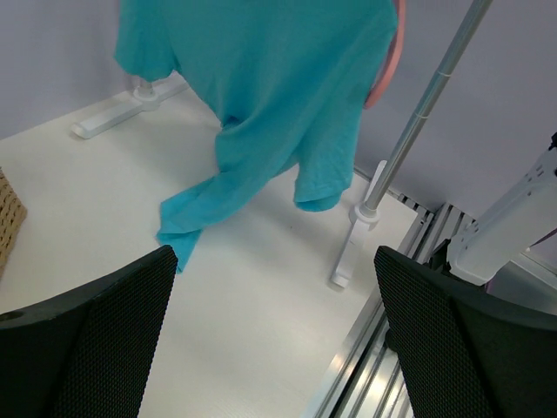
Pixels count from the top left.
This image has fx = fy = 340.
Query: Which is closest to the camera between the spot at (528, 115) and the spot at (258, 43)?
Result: The spot at (258, 43) sits closer.
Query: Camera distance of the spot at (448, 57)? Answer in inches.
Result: The depth is 17.4 inches.
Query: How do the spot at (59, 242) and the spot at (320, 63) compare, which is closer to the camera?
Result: I'd say the spot at (320, 63).
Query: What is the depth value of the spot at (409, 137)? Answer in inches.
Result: I'd say 20.8 inches.
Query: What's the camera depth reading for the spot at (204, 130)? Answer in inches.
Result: Somewhere near 30.0 inches.
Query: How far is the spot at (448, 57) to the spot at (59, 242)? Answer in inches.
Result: Straight line: 24.5 inches.
